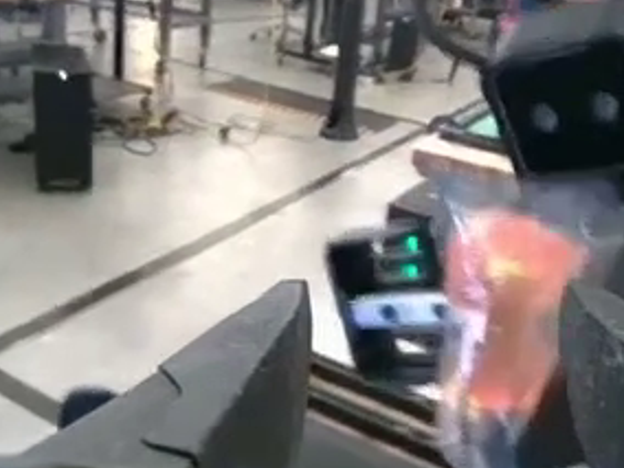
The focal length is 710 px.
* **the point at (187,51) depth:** 6.00 m
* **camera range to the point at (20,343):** 2.35 m
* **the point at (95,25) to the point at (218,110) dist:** 1.03 m
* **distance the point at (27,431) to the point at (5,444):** 0.06 m
